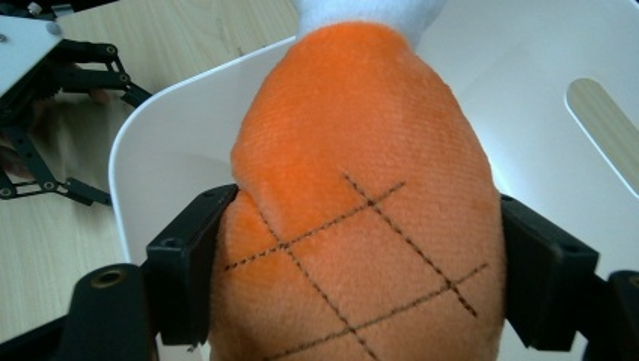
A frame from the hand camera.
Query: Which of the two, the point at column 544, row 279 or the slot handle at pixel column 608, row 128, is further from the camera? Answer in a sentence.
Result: In terms of distance to the camera, between the point at column 544, row 279 and the slot handle at pixel column 608, row 128 the larger belongs to the slot handle at pixel column 608, row 128.
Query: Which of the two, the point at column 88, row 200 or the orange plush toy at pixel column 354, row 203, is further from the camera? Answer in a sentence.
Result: In terms of distance to the camera, between the point at column 88, row 200 and the orange plush toy at pixel column 354, row 203 the larger belongs to the point at column 88, row 200.
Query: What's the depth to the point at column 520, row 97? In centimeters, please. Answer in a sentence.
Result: The point at column 520, row 97 has a depth from the camera of 22.9 cm.
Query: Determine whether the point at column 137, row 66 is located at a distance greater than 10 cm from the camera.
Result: yes
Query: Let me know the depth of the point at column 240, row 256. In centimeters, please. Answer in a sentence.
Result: The point at column 240, row 256 lies at roughly 6.6 cm from the camera.
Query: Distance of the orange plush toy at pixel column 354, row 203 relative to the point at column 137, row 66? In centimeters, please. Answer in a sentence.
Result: The real-world distance between the point at column 137, row 66 and the orange plush toy at pixel column 354, row 203 is approximately 33.5 cm.
